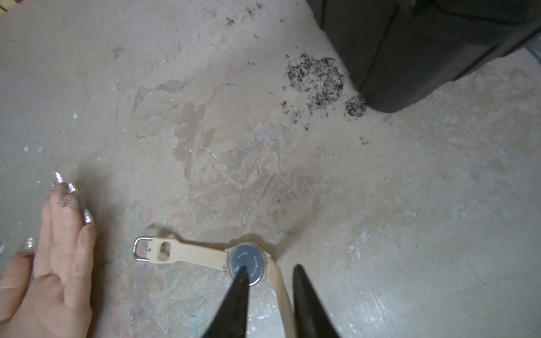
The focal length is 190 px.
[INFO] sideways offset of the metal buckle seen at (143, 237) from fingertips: left by 111 millimetres
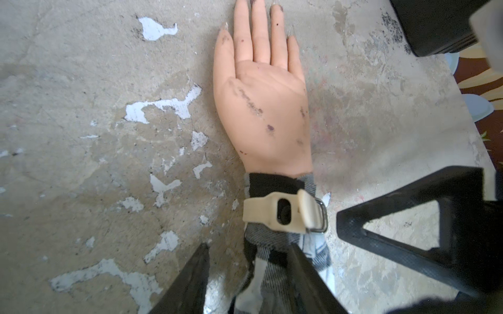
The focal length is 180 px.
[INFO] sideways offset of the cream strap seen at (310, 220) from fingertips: right by 34 millimetres
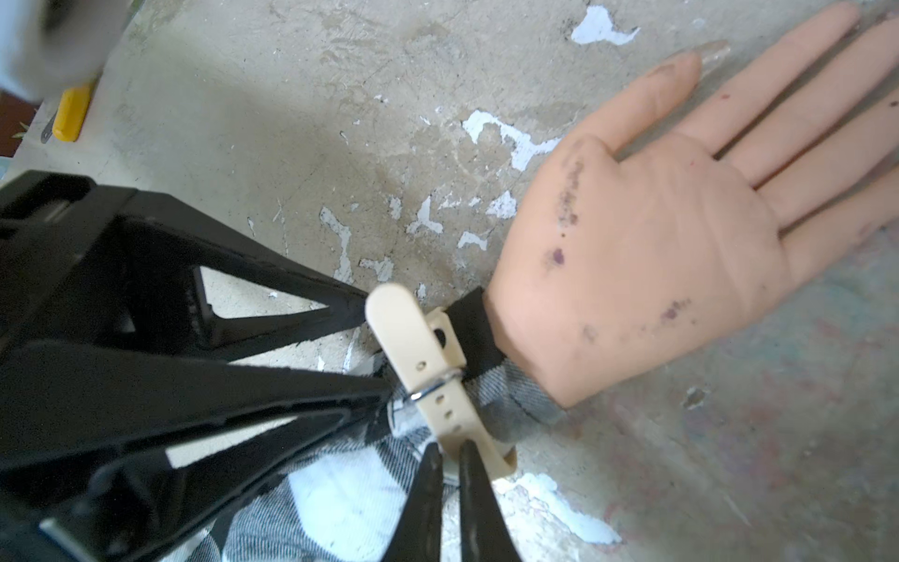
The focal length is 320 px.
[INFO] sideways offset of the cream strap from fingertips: left by 6 millimetres
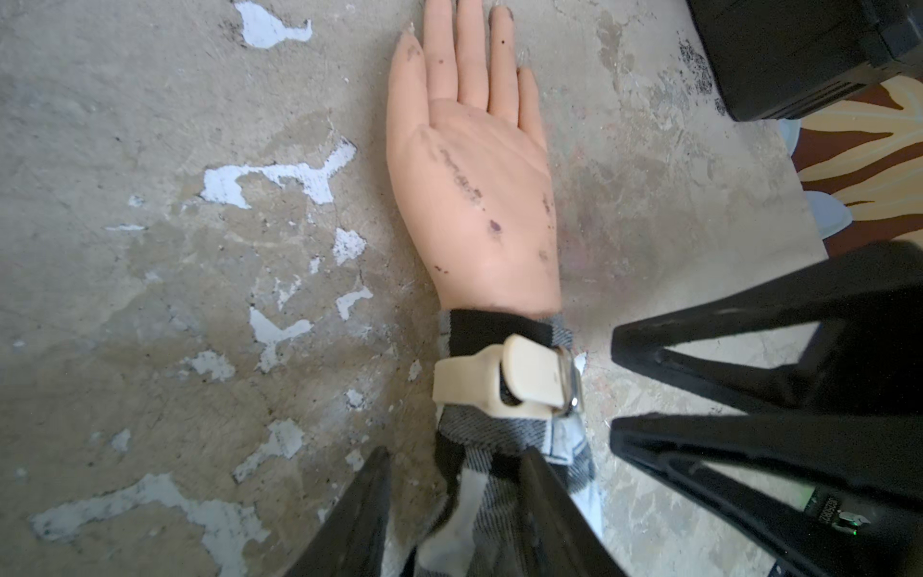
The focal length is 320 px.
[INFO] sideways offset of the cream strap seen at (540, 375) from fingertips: right by 26 millimetres
